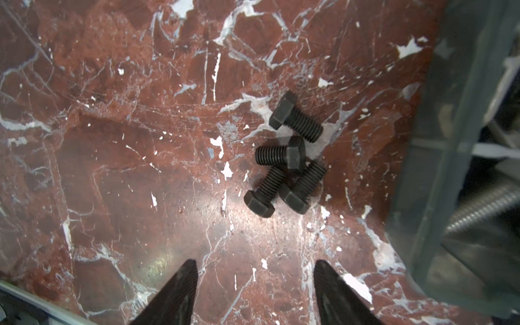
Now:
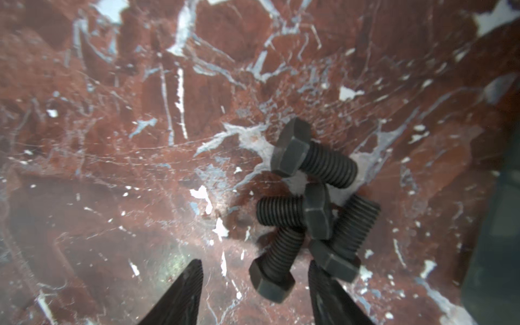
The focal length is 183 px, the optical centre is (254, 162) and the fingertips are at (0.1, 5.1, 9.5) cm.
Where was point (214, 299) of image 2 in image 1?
[211, 229]
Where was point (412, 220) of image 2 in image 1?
[358, 174]
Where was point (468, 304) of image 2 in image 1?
[392, 241]
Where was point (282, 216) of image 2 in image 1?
[272, 158]
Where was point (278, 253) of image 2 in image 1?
[266, 184]
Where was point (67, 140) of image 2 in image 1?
[126, 92]
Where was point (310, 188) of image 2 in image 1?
[292, 139]
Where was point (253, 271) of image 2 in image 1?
[246, 195]
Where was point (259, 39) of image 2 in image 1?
[273, 42]
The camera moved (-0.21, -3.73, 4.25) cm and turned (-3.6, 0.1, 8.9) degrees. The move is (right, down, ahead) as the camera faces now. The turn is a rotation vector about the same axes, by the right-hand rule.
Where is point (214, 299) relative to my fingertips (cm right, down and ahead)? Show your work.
Same point in image 1: (211, 229)
Lens distortion: small
Without the rotation = (211, 229) rotated by (3.6, -0.1, -8.9) degrees = (221, 222)
Disparity in y = 222 - 299 = -77 px
Pixels from centre = 222 - 162 = 60 px
Depth = (focal length · move down - pixels from centre · move ahead) / disparity = (183 · (-3.73) - 60 · 4.25) / (-77) = (-682.59 - 255) / (-77) = -937.59 / (-77) = 12.2 cm
Right of the camera ≈ -2.7 cm
Down from the camera ≈ 8.5 cm
Offset = (right, down, depth) - fingertips = (-2.7, 8.5, 12.2) - (0.1, 5.1, 9.5) = (-2.8, 3.4, 2.7) cm
Between the fingers? no
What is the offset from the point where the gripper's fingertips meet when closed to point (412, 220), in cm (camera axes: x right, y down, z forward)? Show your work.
Same point in image 1: (358, 174)
Lens distortion: small
Without the rotation = (358, 174) rotated by (3.6, -0.1, -8.9) degrees = (357, 146)
Disparity in y = 146 - 220 = -74 px
Pixels from centre = 146 - 162 = -16 px
Depth = (focal length · move down - pixels from centre · move ahead) / disparity = (183 · (-3.73) - (-16) · 4.25) / (-74) = (-682.59 - (-68)) / (-74) = -614.59 / (-74) = 8.3 cm
Right of the camera = (x - centre x) · depth / focal length = (412 - 254) · 8.3 / 183 = 7.2 cm
Down from the camera = (y - centre y) · depth / focal length = (220 - 162) · 8.3 / 183 = 2.6 cm
Offset = (right, down, depth) - fingertips = (7.2, 2.6, 8.3) - (0.1, 5.1, 9.5) = (7.1, -2.5, -1.2) cm
Between the fingers? no
